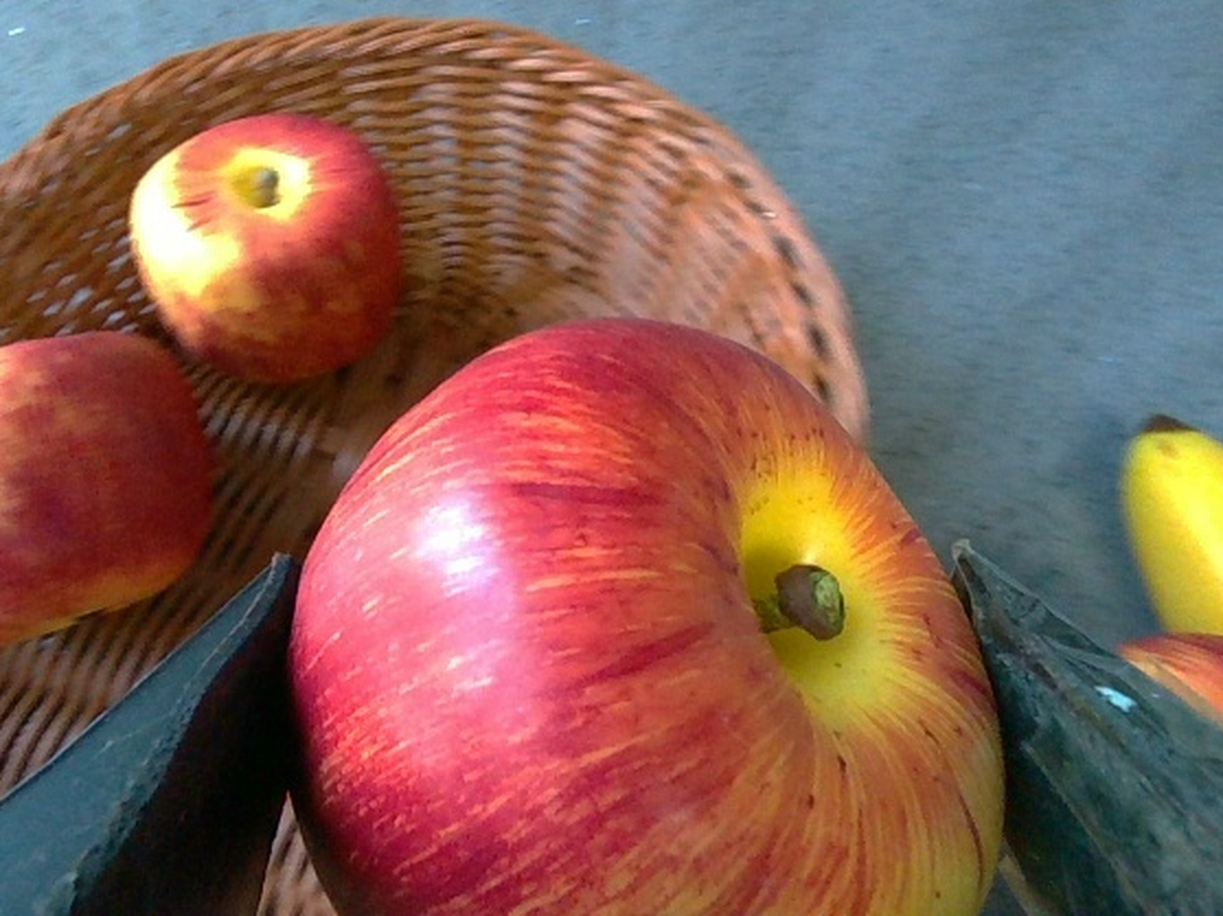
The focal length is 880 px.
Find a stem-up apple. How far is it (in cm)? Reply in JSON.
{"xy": [264, 244], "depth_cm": 21.4}
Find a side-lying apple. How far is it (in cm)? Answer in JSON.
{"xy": [20, 485], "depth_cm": 17.1}
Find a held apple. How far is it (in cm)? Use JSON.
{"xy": [588, 612], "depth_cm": 6.9}
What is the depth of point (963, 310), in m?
0.312
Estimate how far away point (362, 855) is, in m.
0.071
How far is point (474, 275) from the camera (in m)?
0.285
